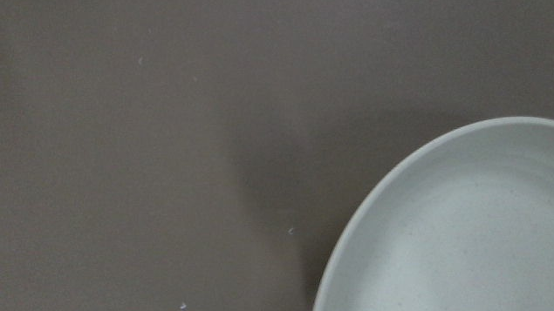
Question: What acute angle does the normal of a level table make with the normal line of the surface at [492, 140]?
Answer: 45°

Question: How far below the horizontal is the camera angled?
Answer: 80°

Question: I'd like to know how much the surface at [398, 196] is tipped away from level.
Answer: 27°

